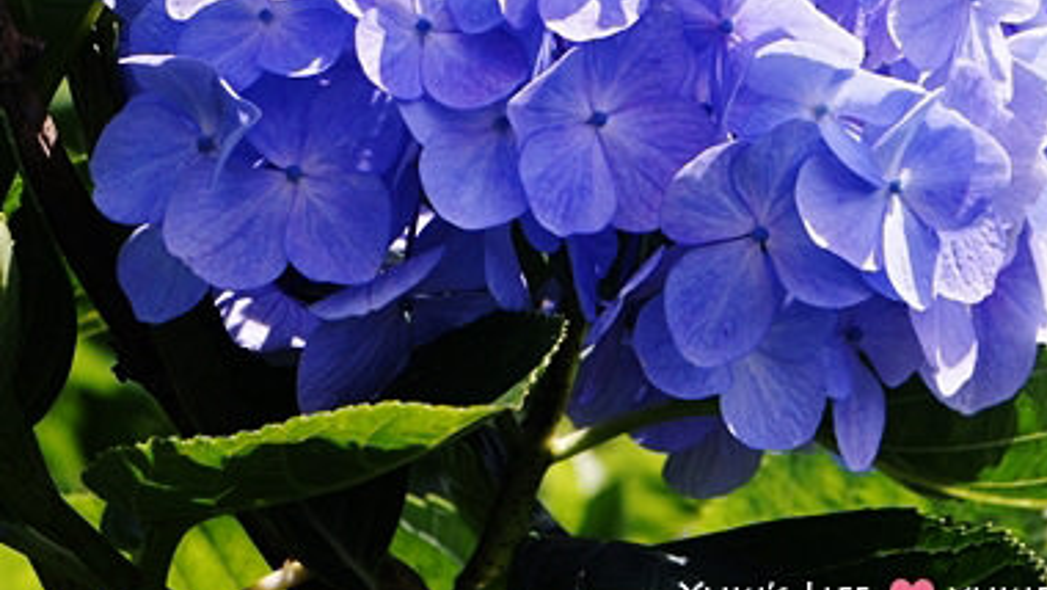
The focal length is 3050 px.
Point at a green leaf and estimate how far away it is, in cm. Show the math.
Location: (285, 459)
Opposite edges: (103, 497), (544, 365)
Apparent size = sqrt((544 - 103)^2 + (497 - 365)^2) = 460 px
Actual size: about 7.3 cm
Depth = focal length * actual size / apparent size = 3050 * 7.3 / 460 = 48.4 cm
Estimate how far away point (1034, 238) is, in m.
0.543
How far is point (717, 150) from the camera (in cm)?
50.3
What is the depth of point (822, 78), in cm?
50.6
